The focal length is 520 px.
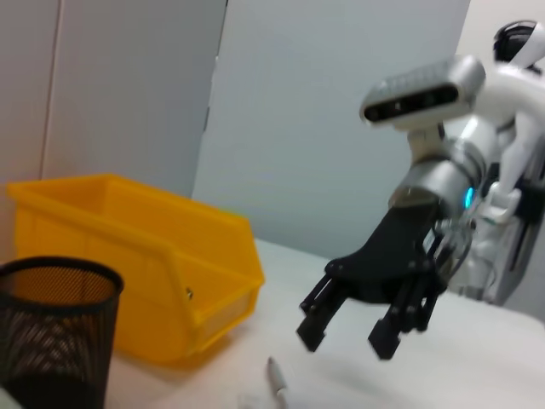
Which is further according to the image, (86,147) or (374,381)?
(86,147)

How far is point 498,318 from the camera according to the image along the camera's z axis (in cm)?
74.3

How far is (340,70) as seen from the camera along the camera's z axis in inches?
34.20

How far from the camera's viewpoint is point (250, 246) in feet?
1.763

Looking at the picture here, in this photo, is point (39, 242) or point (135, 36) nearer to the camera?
point (39, 242)

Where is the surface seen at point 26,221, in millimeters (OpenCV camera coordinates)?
(-220, 14, 481)

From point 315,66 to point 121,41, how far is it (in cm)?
36.4

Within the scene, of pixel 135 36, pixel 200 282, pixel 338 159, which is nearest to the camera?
pixel 200 282

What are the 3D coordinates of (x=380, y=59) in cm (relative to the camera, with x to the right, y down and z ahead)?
(18.9, -24.4, 86.6)

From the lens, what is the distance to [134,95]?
0.662 metres

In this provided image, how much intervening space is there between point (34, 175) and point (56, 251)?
101 mm

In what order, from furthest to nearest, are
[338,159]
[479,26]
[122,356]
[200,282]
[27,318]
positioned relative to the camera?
[479,26]
[338,159]
[200,282]
[122,356]
[27,318]

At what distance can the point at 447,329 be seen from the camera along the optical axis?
2.198 ft

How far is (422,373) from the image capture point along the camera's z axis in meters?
0.542

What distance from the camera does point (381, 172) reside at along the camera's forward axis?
0.909 meters

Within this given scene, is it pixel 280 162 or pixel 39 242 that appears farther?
pixel 280 162

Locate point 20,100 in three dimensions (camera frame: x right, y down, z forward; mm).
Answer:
(-228, -98, 484)

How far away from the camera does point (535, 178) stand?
1.950 m

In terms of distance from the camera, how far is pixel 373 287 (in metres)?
0.401

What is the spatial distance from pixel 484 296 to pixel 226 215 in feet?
5.334

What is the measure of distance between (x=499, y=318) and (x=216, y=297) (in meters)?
0.435

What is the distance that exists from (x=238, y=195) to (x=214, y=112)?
0.497ft

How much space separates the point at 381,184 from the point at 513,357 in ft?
1.223
